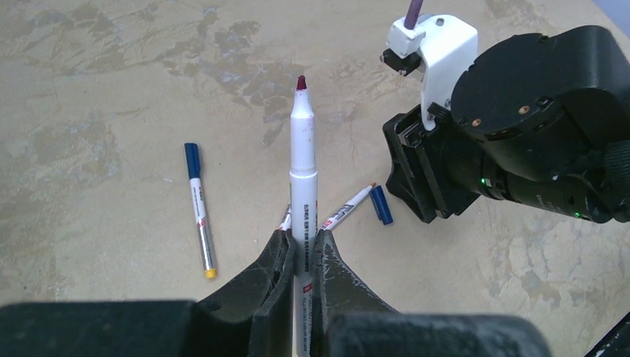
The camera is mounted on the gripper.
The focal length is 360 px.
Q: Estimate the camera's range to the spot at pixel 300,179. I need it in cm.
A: Its depth is about 12.3 cm.
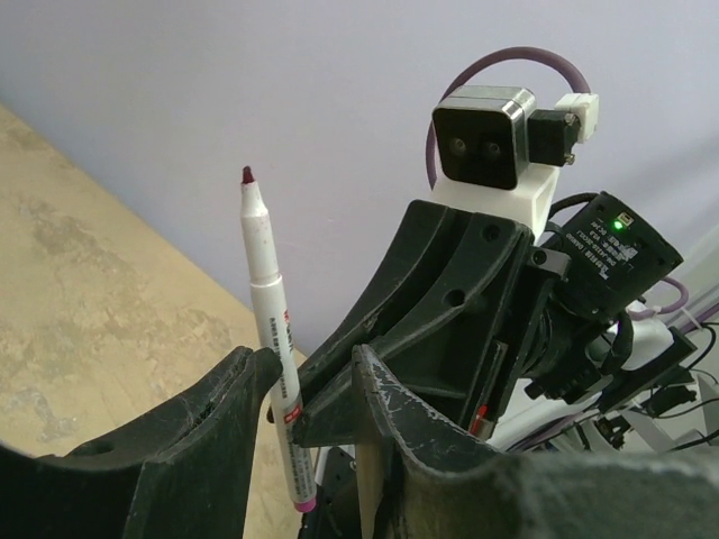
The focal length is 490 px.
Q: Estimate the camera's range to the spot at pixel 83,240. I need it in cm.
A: Its depth is about 56.4 cm.
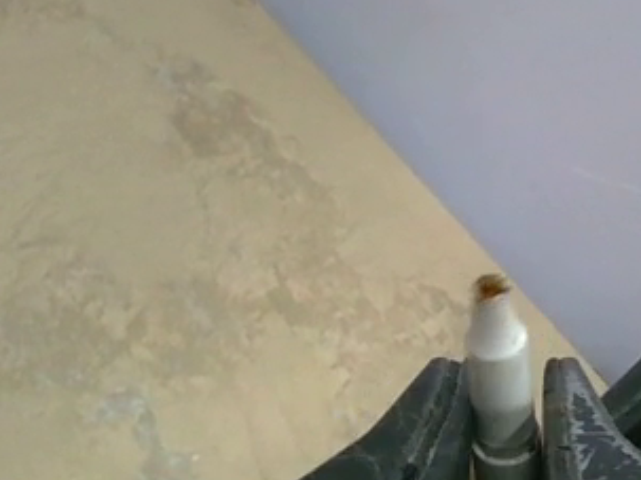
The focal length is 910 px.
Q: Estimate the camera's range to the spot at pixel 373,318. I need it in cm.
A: Its depth is about 60.2 cm.
